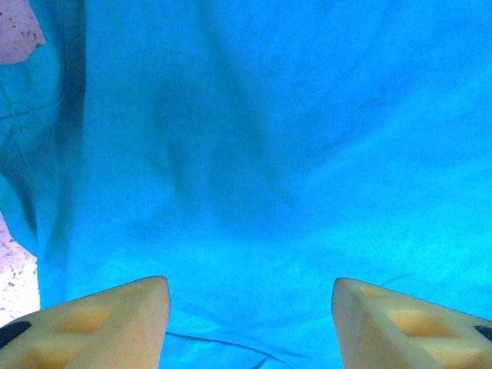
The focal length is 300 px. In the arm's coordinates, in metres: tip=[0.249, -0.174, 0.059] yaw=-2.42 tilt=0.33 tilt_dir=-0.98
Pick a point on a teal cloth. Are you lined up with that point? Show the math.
Teal cloth: at (254, 153)
Spot straight below the gripper: (246, 244)
Offset right in the image ≈ 0.003 m
Offset up in the image ≈ 0.041 m
Image right, in the arm's axes = (cos(yaw), sin(yaw)) = (cos(-2.42), sin(-2.42)) = (-0.751, -0.661)
Image up, in the arm's axes = (-sin(yaw), cos(yaw)) = (0.661, -0.751)
Move = offset right × image right + offset up × image up = 0.003 × (-0.751, -0.661) + 0.041 × (0.661, -0.751) = (0.025, -0.033) m
Target = tip + move = (0.249, -0.174) + (0.025, -0.033) = (0.274, -0.207) m
Length of the move = √(0.025² + (-0.033)²) = 0.041 m
Lined up (within 0.02 m)? 0.041 ≥ 0.02, so no
